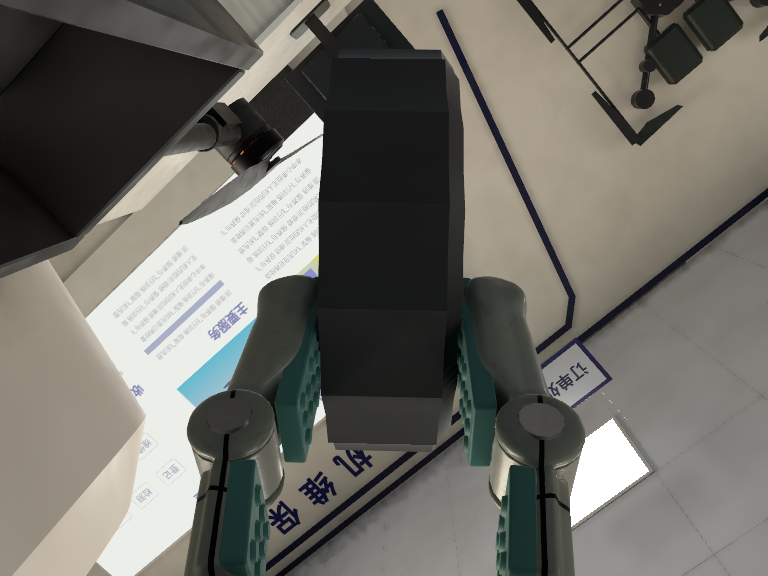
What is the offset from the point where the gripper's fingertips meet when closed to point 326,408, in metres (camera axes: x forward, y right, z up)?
(0.002, -0.012, -0.013)

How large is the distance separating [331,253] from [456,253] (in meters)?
0.022

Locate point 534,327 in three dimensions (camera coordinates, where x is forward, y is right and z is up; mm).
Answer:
(4475, 1058, -278)

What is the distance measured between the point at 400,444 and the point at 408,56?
0.084m

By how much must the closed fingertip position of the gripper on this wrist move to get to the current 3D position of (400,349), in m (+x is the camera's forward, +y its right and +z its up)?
(-0.007, 0.002, 0.000)

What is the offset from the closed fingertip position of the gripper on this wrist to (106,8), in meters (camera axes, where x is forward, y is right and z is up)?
(0.028, -0.066, 0.075)

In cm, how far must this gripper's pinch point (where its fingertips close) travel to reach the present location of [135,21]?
11.3

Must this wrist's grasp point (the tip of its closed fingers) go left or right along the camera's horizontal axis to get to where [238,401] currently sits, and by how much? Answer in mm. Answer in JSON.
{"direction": "left", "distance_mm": 23}

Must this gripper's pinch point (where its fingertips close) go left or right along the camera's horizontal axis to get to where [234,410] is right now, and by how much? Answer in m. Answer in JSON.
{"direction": "left", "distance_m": 0.024}

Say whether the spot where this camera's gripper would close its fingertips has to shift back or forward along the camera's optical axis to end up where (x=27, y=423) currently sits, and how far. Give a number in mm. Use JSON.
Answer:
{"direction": "forward", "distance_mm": 163}

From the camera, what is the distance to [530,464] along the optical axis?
8.9 centimetres

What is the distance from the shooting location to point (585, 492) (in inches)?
126.98

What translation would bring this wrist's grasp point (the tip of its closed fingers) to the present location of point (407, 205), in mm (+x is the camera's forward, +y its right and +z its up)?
(-13, 3, 24)

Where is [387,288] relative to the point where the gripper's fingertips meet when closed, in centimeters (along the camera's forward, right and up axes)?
(-1.2, -0.1, 1.0)

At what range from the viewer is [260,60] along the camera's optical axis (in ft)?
9.386

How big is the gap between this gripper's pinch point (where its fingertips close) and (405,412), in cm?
1.4

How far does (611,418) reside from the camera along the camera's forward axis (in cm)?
355.5

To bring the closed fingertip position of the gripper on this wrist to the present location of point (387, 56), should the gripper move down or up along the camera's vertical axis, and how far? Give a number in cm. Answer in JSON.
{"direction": "up", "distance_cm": 6.0}

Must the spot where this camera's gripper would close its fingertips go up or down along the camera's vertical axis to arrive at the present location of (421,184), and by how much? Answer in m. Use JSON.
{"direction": "up", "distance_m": 0.028}

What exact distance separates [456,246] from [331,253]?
2.2cm
